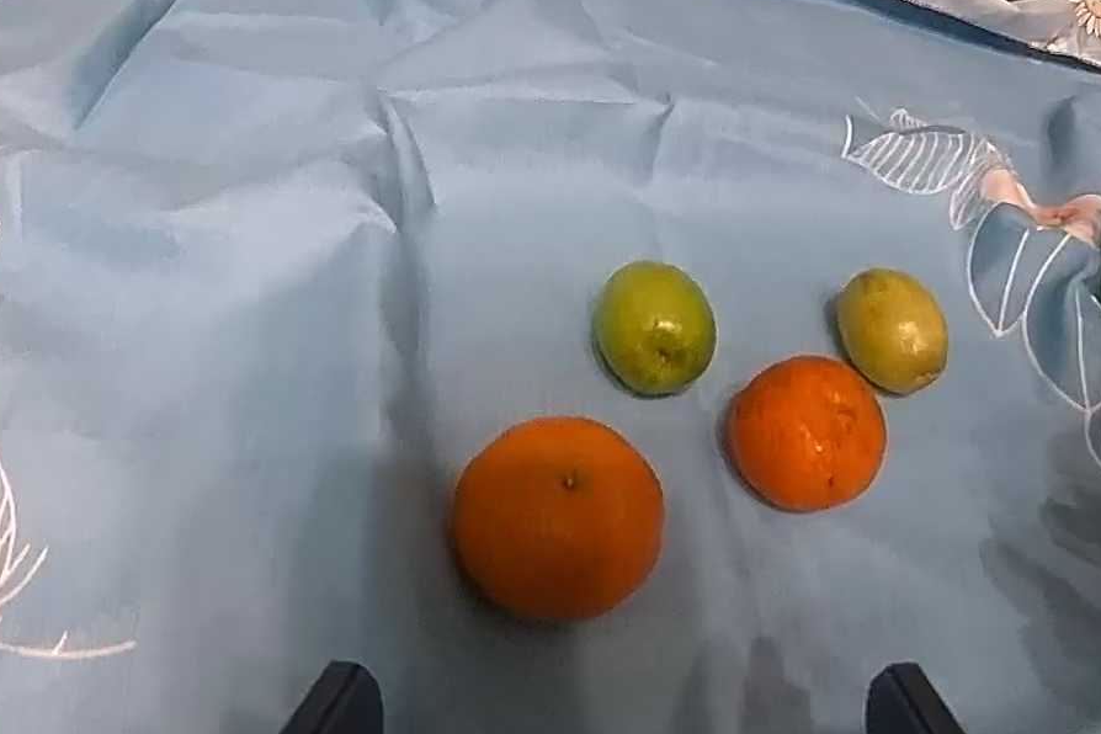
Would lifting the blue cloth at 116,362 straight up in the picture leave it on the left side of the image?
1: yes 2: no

1: yes

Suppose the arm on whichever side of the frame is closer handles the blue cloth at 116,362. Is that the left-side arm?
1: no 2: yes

2: yes

